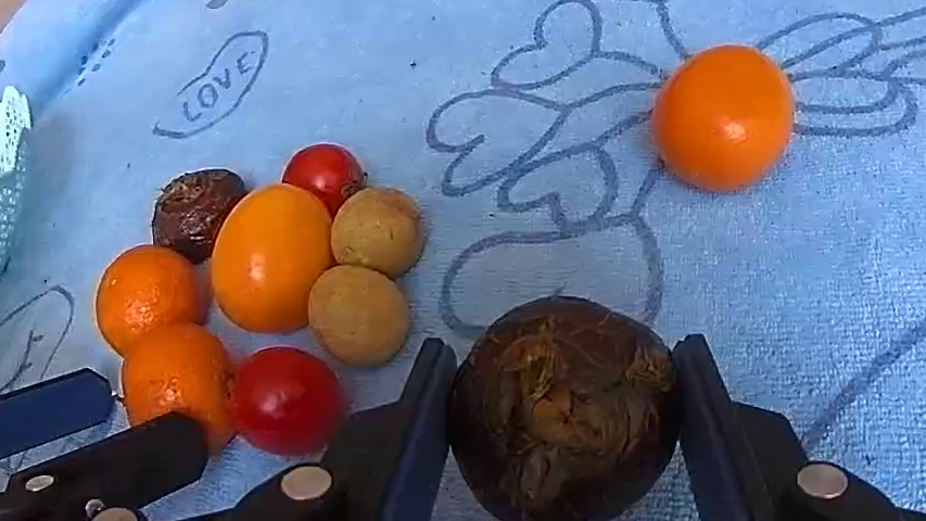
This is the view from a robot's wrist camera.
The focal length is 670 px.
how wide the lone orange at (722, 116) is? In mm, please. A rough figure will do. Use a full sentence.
The span of the lone orange at (722, 116) from edge to edge is 39 mm.
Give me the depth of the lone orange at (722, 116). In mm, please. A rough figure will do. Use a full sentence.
The lone orange at (722, 116) lies at roughly 165 mm from the camera.
